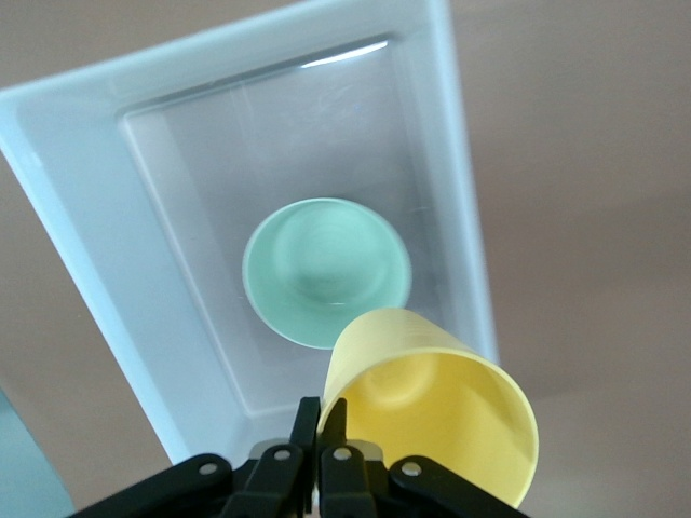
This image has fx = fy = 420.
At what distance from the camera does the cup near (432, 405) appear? 22 cm
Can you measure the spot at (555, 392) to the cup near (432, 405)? 24 cm
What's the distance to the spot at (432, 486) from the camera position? 10 cm
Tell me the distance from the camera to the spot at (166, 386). 32 cm
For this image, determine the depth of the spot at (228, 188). 33 cm
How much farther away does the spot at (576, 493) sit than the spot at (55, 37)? 16 cm
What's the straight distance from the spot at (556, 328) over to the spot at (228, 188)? 31 cm
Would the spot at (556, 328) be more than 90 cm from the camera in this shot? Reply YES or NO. NO
